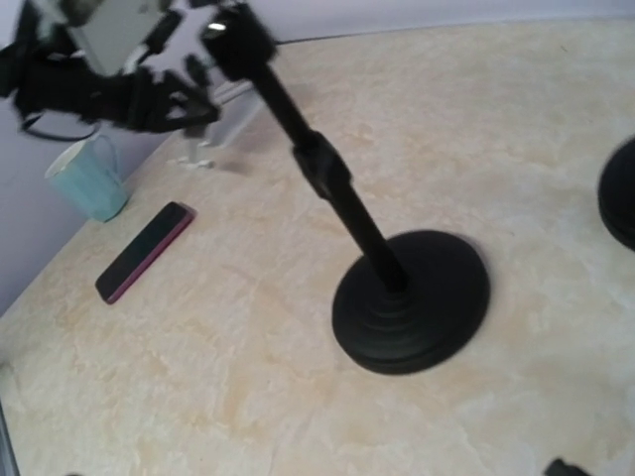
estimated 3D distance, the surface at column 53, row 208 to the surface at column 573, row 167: 773mm
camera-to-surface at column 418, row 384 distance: 301mm
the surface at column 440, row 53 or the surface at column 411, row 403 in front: the surface at column 411, row 403
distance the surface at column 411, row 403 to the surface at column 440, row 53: 422mm
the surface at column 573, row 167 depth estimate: 347mm
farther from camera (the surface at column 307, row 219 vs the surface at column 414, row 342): the surface at column 307, row 219
